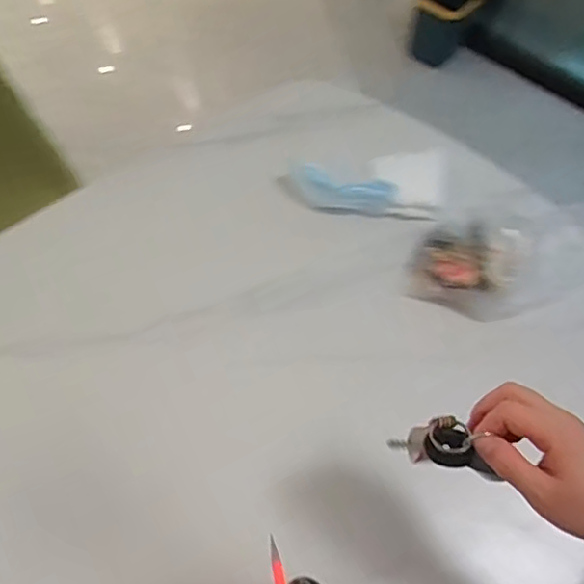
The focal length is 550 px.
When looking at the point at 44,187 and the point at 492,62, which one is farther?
the point at 492,62

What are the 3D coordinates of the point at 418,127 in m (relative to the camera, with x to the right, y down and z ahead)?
(0.202, -0.262, 0.883)

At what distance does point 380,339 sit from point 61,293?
414 mm

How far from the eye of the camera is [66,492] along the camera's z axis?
55.9 centimetres

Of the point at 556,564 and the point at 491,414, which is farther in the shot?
the point at 556,564

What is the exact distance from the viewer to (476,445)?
39.1 cm

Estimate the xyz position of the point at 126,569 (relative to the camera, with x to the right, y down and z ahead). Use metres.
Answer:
(-0.156, 0.261, 0.521)

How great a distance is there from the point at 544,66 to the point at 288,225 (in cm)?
219.7

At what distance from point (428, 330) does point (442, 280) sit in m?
0.066

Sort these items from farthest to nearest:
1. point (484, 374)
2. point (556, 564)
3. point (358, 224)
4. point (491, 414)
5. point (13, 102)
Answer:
point (13, 102)
point (358, 224)
point (484, 374)
point (556, 564)
point (491, 414)

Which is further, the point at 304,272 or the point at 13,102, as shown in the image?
the point at 13,102

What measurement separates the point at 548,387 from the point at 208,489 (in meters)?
0.406

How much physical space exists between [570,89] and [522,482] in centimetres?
248.9

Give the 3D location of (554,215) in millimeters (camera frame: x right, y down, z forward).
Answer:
(378, -110, 798)

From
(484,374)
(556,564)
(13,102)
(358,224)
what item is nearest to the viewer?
(556,564)

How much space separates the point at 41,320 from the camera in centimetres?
67.8

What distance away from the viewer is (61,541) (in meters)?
0.543

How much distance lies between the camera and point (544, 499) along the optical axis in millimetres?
368

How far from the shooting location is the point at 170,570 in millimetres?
515

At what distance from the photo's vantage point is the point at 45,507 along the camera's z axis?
21.94 inches

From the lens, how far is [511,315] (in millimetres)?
663

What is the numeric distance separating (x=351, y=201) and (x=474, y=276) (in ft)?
0.646

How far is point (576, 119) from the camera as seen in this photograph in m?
2.283
